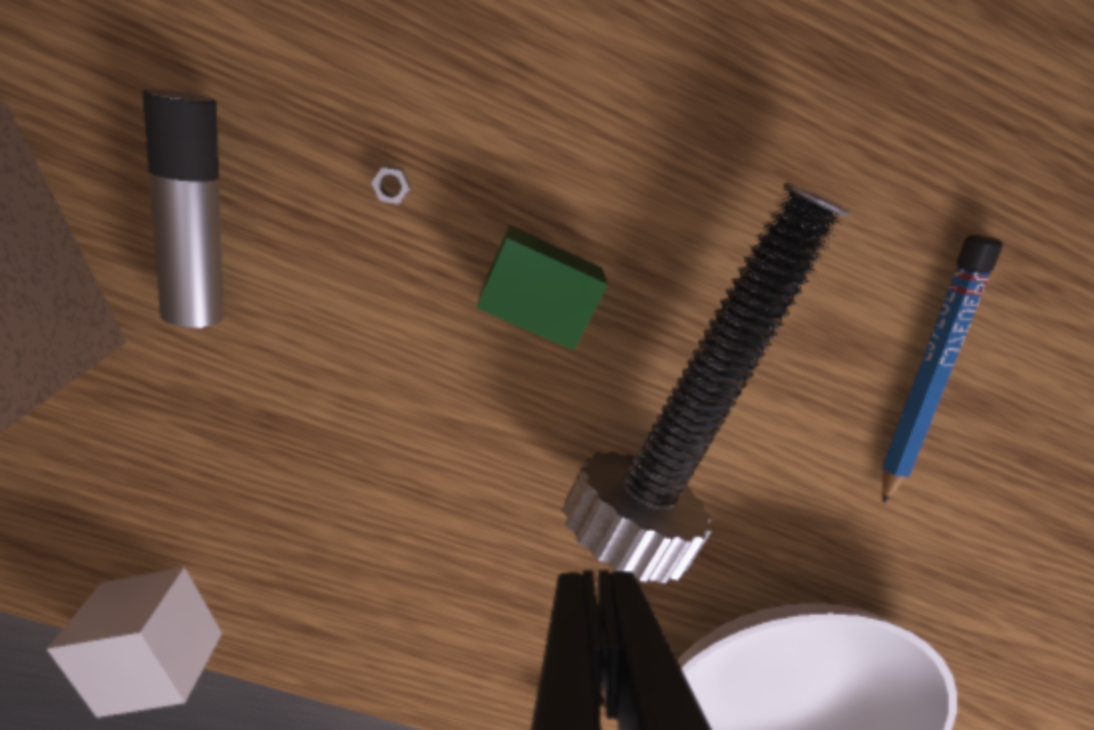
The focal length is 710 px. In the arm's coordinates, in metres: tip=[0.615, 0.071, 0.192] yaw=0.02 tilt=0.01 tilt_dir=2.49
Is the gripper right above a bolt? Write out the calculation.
Bolt: pixel (647, 498)
Spot straight below the gripper: (567, 361)
Gap right in the picture: about 0.024 m
Gap up in the picture: about -0.034 m
Picture right, in the arm's axes = (cos(yaw), sin(yaw)) = (cos(0.02), sin(0.02)) = (1.000, 0.020)
Picture up, in the arm's axes = (-sin(yaw), cos(yaw)) = (-0.020, 1.000)
Move = gap right * picture right + gap up * picture up = 0.024 * (1.000, 0.020) + (-0.034) * (-0.020, 1.000) = (0.025, -0.034) m
Target = tip + move = (0.615, 0.071) + (0.025, -0.034) = (0.640, 0.037) m
Length of the move = sqrt(0.025^2 + (-0.034)^2) = 0.042 m
Lined up (within 0.02 m)? 0.042 >= 0.02, so no
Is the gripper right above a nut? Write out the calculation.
Nut: pixel (382, 191)
Spot straight below the gripper: (567, 361)
Gap right in the picture: about -0.055 m
Gap up in the picture: about 0.058 m
Picture right, in the arm's axes = (cos(yaw), sin(yaw)) = (cos(0.02), sin(0.02)) = (1.000, 0.020)
Picture up, in the arm's axes = (-sin(yaw), cos(yaw)) = (-0.020, 1.000)
Move = gap right * picture right + gap up * picture up = -0.055 * (1.000, 0.020) + 0.058 * (-0.020, 1.000) = (-0.056, 0.057) m
Target = tip + move = (0.615, 0.071) + (-0.056, 0.057) = (0.559, 0.128) m
Length of the move = sqrt((-0.056)^2 + 0.057^2) = 0.080 m
Lined up (within 0.02 m)? 0.080 >= 0.02, so no
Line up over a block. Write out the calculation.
Block: pixel (542, 287)
Spot straight below the gripper: (567, 361)
Gap right in the picture: about -0.008 m
Gap up in the picture: about 0.032 m
Picture right, in the arm's axes = (cos(yaw), sin(yaw)) = (cos(0.02), sin(0.02)) = (1.000, 0.020)
Picture up, in the arm's axes = (-sin(yaw), cos(yaw)) = (-0.020, 1.000)
Move = gap right * picture right + gap up * picture up = -0.008 * (1.000, 0.020) + 0.032 * (-0.020, 1.000) = (-0.009, 0.032) m
Target = tip + move = (0.615, 0.071) + (-0.009, 0.032) = (0.606, 0.103) m
Length of the move = sqrt((-0.009)^2 + 0.032^2) = 0.033 m
Lined up before the move (within 0.02 m)? 0.033 >= 0.02, so no
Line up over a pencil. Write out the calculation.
Pencil: pixel (939, 357)
Spot straight below the gripper: (567, 361)
Gap right in the picture: about 0.122 m
Gap up in the picture: about 0.003 m
Picture right, in the arm's axes = (cos(yaw), sin(yaw)) = (cos(0.02), sin(0.02)) = (1.000, 0.020)
Picture up, in the arm's axes = (-sin(yaw), cos(yaw)) = (-0.020, 1.000)
Move = gap right * picture right + gap up * picture up = 0.122 * (1.000, 0.020) + 0.003 * (-0.020, 1.000) = (0.122, 0.005) m
Target = tip + move = (0.615, 0.071) + (0.122, 0.005) = (0.737, 0.076) m
Length of the move = sqrt(0.122^2 + 0.005^2) = 0.122 m
Lined up before the move (within 0.02 m)? 0.122 >= 0.02, so no
